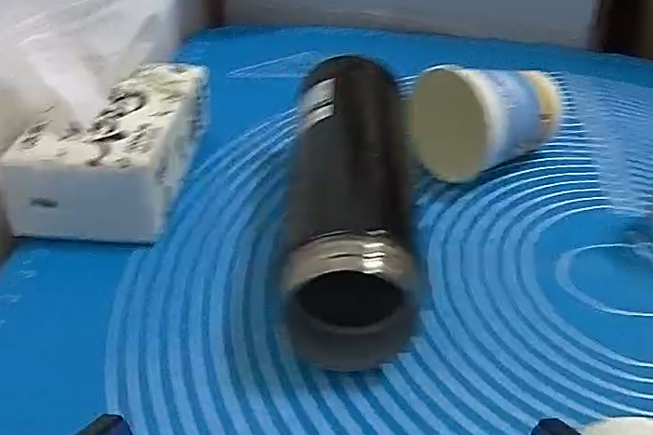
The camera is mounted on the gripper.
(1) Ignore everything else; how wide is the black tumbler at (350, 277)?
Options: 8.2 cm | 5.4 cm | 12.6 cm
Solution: 5.4 cm
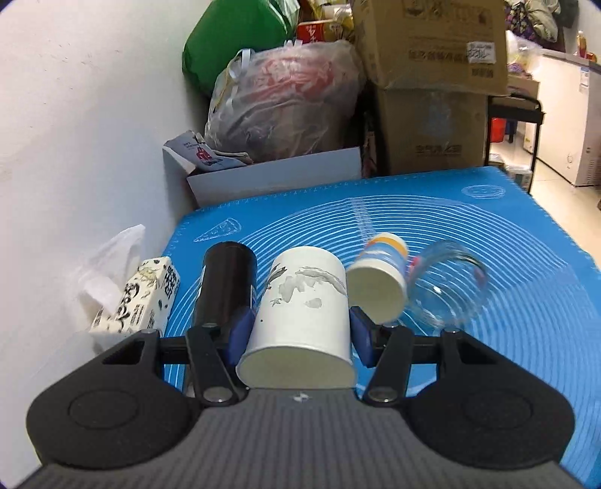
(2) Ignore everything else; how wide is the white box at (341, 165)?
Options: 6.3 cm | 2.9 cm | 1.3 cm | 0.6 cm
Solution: 6.3 cm
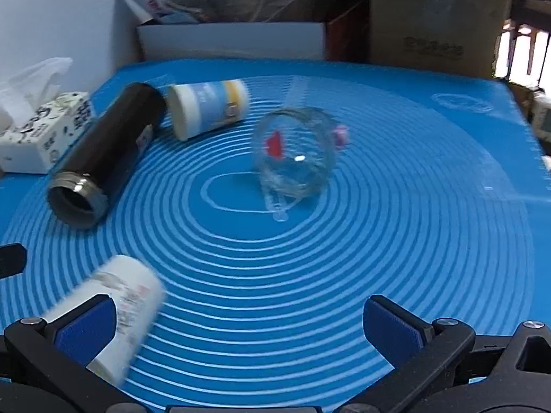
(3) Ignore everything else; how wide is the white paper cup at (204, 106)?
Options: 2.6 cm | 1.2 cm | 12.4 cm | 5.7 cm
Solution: 5.7 cm
